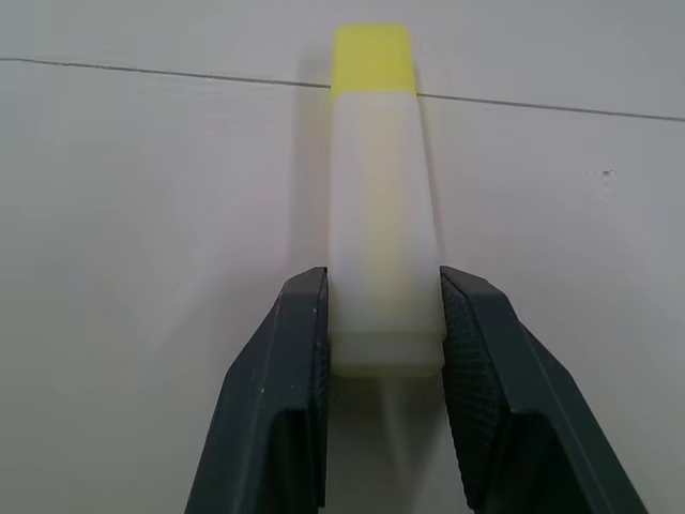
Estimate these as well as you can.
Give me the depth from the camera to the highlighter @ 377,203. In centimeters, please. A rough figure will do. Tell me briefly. About 9 cm from the camera.
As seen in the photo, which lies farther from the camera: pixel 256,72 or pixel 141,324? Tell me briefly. Looks like pixel 256,72.
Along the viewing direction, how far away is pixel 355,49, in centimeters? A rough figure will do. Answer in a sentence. I'd estimate 12 cm.
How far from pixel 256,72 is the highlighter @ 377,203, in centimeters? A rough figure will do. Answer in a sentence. It's about 8 cm.
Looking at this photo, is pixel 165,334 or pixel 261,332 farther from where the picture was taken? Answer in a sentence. It's pixel 165,334.
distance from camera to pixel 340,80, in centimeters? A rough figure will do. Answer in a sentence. It's about 11 cm away.
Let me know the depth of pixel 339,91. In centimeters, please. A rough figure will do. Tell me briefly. Around 11 cm.
